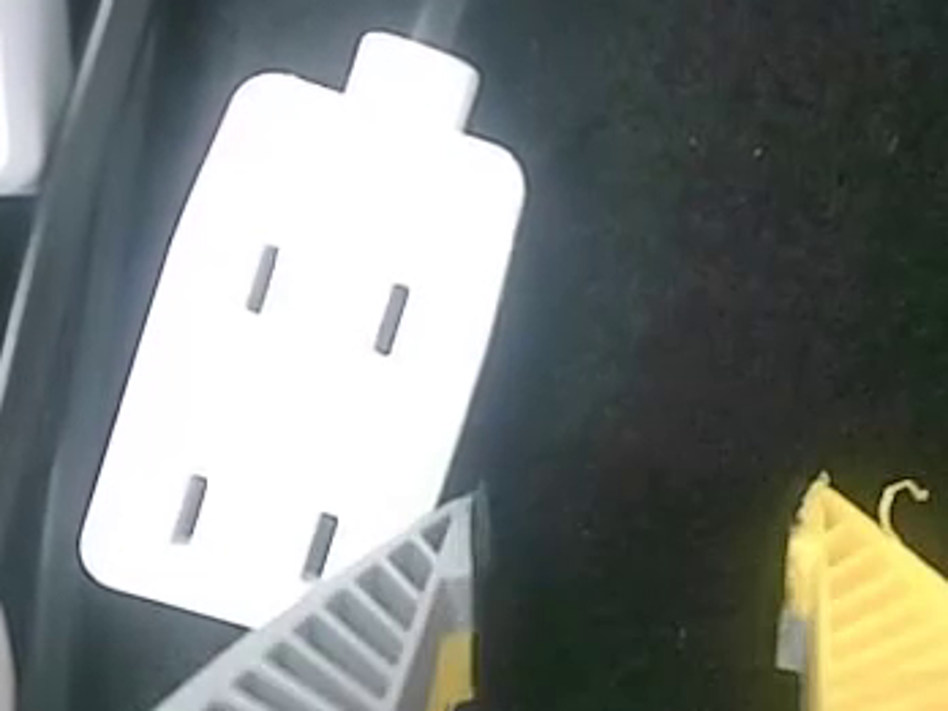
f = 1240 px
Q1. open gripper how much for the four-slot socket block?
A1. About 0.028 metres across.

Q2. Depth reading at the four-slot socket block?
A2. Roughly 0.109 metres from the viewpoint.

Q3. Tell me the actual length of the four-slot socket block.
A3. It comes to about 0.055 metres.

